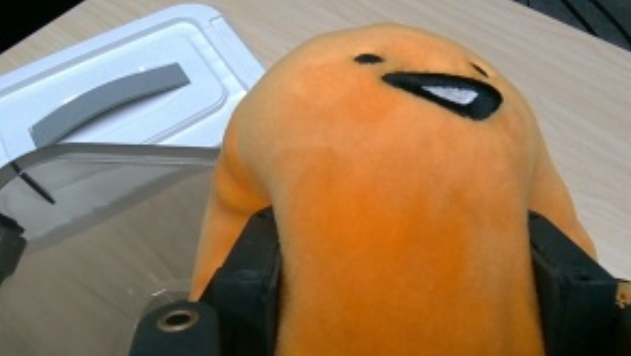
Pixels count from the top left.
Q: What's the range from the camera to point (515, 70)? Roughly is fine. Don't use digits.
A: Forty centimetres
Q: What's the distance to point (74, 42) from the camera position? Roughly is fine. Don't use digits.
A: Forty-five centimetres
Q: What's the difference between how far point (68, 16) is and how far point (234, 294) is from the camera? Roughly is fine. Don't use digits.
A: Thirty-nine centimetres
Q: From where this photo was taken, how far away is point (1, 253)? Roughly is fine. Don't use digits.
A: Twenty-one centimetres
